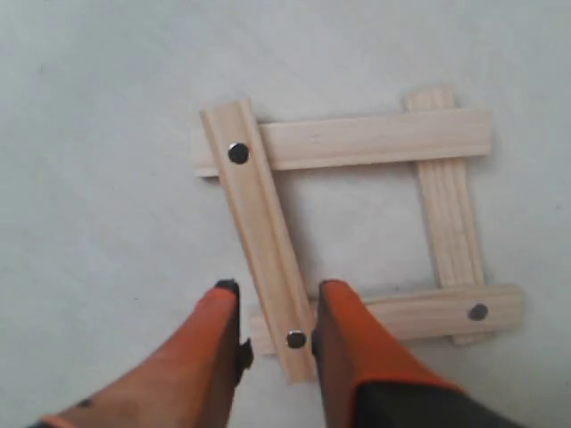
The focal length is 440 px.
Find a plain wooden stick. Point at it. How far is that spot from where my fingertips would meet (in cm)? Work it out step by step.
Where the fingertips would meet: pixel (282, 312), depth ≈ 12.0 cm
Plain wooden stick: pixel (457, 133), depth ≈ 16.1 cm
Ahead = object depth − fingertip depth = 16.1 − 12.0 = 4.1 cm
Right of the fingertips ≈ 6.4 cm
Down from the fingertips ≈ -5.5 cm
Distance = √(ahead² + right² + down²) = √(4.1² + 6.4² + (-5.5)²) = 9.4 cm
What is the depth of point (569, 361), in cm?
20.2
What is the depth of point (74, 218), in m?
0.161
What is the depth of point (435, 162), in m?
0.167
